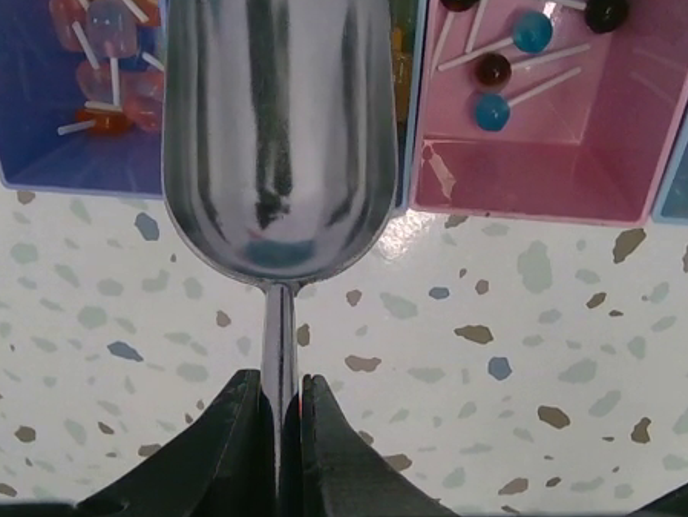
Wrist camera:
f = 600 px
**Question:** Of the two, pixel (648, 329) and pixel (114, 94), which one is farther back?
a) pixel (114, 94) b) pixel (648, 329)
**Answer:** b

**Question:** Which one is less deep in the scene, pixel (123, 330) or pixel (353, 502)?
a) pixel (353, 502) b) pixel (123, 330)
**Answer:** a

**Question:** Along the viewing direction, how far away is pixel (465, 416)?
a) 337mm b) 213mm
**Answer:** a

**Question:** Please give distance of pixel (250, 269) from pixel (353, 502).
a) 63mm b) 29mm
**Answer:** a

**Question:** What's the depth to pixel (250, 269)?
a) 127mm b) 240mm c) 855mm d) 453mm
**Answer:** a

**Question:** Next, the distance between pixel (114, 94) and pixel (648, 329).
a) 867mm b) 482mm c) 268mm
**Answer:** c

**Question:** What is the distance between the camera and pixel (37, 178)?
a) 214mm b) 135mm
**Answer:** a

